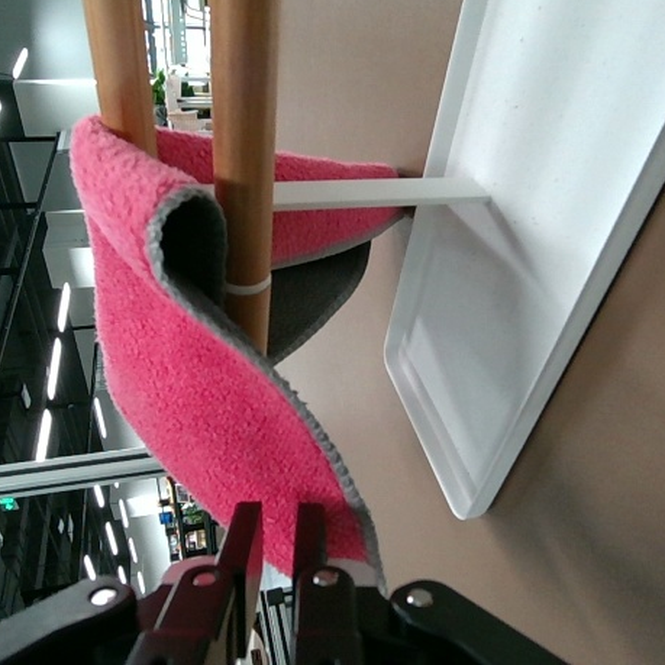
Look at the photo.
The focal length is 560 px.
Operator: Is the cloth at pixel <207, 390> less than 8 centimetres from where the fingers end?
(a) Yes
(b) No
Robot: a
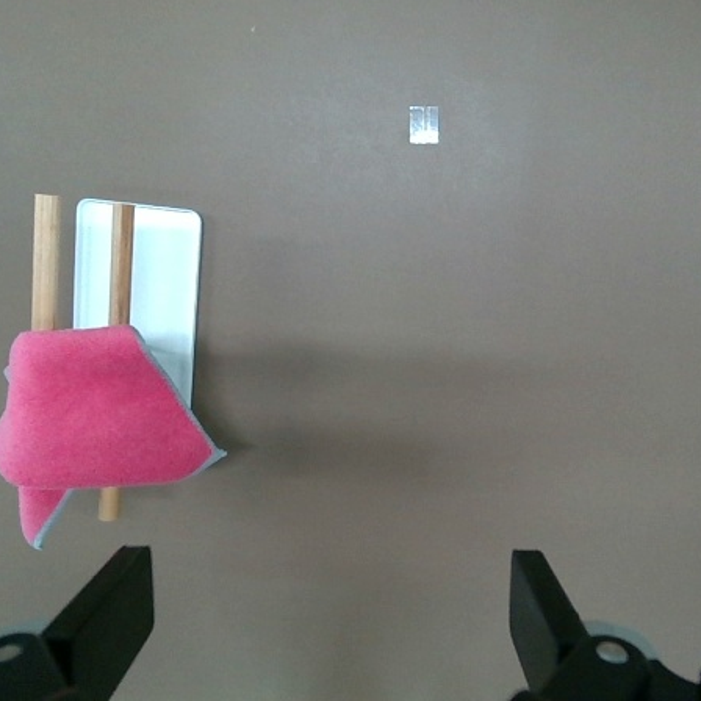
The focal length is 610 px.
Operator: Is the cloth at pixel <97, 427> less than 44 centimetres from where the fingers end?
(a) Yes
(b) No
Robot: a
